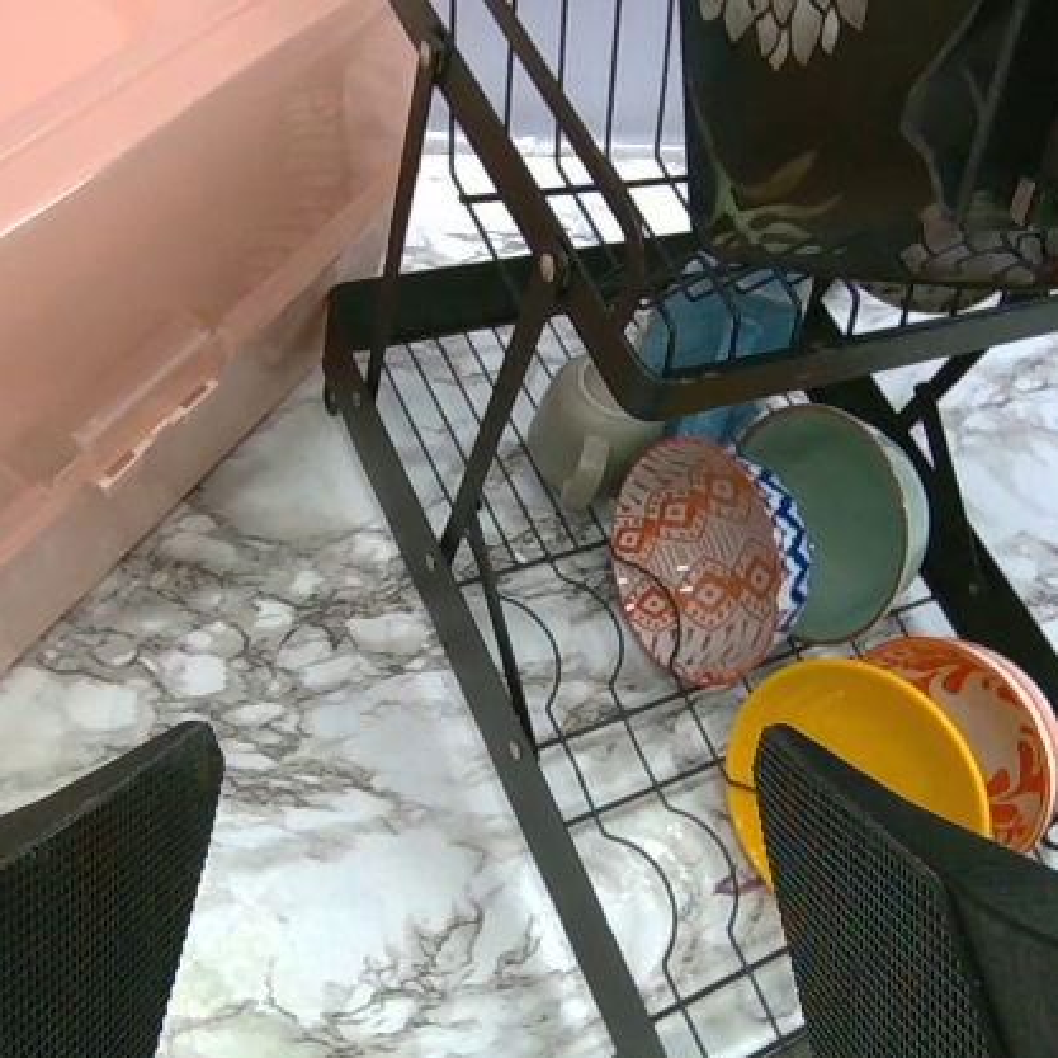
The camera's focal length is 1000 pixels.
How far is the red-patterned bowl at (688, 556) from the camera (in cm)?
48.0
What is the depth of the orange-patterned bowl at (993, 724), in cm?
41.8
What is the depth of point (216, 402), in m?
0.450
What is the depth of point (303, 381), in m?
0.546
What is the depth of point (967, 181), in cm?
22.6
